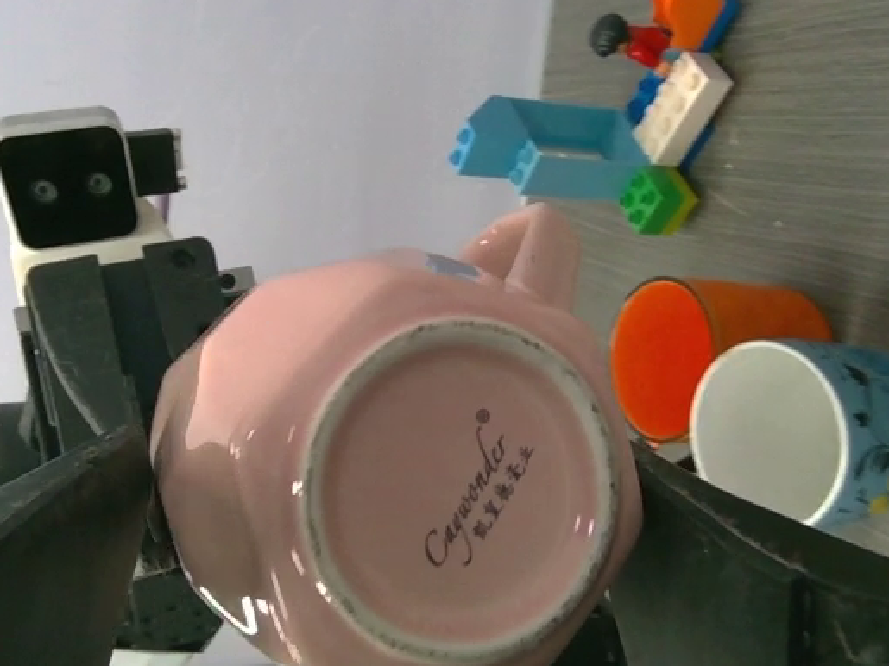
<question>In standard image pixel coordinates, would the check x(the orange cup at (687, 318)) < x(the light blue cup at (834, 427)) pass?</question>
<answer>yes</answer>
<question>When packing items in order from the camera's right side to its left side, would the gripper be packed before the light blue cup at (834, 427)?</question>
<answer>no</answer>
